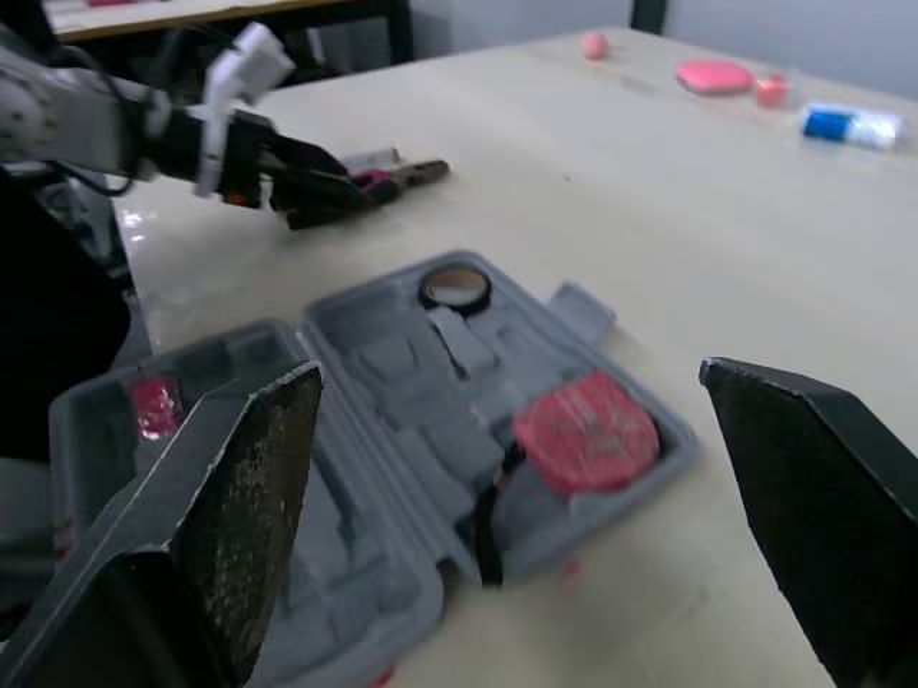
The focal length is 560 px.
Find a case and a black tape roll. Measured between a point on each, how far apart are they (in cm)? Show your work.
Case: at (412, 430), depth ~ 25.2 cm
Black tape roll: at (456, 287), depth ~ 34.6 cm
Gap across the image ~ 7.7 cm
Depth gap = 34.6 - 25.2 = 9.4 cm
Straight-line distance = sqrt(gap across the image**2 + depth gap**2) = sqrt(7.7**2 + 9.4**2) = 12.2 cm
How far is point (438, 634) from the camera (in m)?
0.19
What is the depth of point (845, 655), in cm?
6.6
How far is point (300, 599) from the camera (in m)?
0.19
